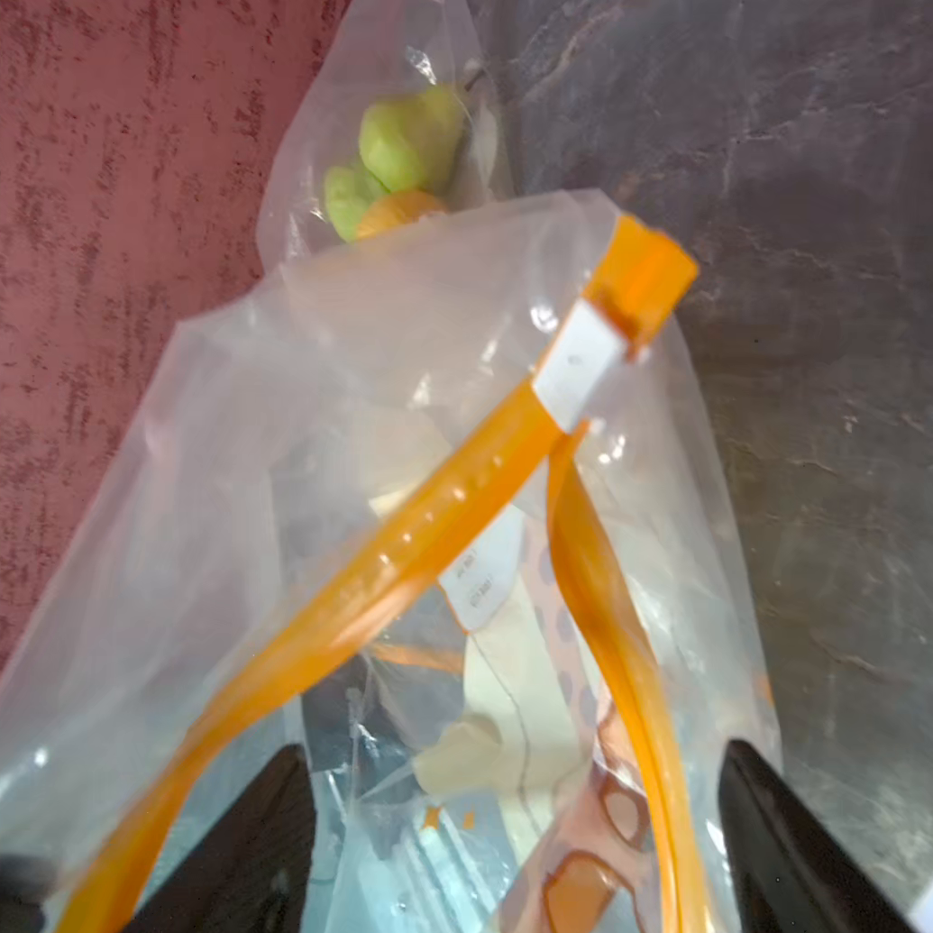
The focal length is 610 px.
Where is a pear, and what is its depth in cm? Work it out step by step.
Position in the image: (415, 125)
Edges: (358, 139), (461, 136)
Apparent size = √((461 - 358)² + (139 - 136)²) = 103 px
Actual size ≈ 7.3 cm
Distance = focal length · actual size / apparent size = 610 · 7.3 / 103 = 43.2 cm
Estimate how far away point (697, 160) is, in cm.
28.2
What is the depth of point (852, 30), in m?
0.227
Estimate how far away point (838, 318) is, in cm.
22.0
